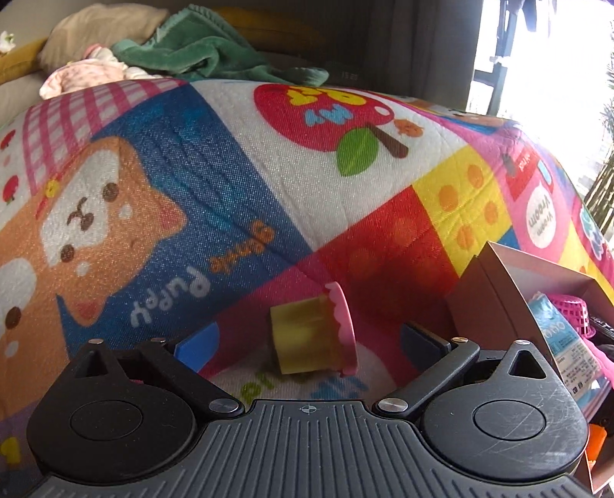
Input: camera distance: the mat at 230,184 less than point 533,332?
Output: no
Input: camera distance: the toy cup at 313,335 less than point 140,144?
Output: yes
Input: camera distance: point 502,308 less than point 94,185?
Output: yes
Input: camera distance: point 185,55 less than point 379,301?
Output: no
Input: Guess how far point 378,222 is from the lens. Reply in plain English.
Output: It's roughly 8.3 inches from the lens.
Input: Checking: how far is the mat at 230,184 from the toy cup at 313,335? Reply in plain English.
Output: It's about 5.0 inches.
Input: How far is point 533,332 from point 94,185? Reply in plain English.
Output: Approximately 12.8 inches.
